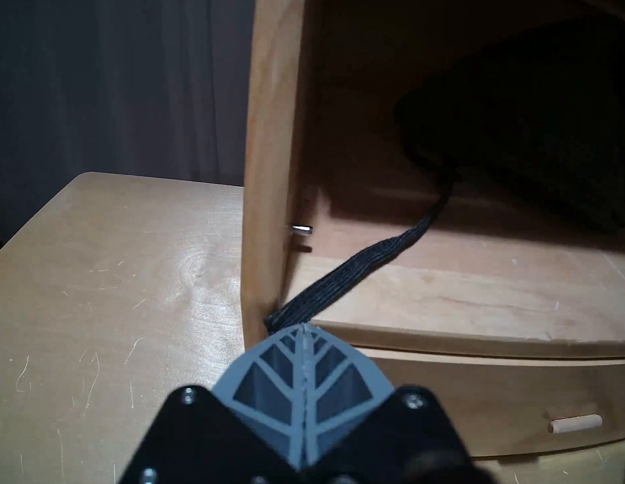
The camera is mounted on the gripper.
How far off is the surface at (389, 434) from whoever took this picture? -> ~6.6cm
Give the depth of the surface at (30, 56) relative to the camera. -> ~79.7cm
Distance from camera to the surface at (253, 283) minus distance to the surface at (265, 378): what is it? -> ~2.5cm
Judging from the image, how far is the surface at (265, 378) from the surface at (354, 297)? -> ~5.5cm
Seen from the camera, which is farther off, the surface at (105, 322) or the surface at (324, 287)? -> the surface at (105, 322)
Quick check: how far is the surface at (253, 283) from the surface at (30, 56)? -> ~123.1cm
What is the distance between the camera and the surface at (354, 297)? -> ~13.2cm
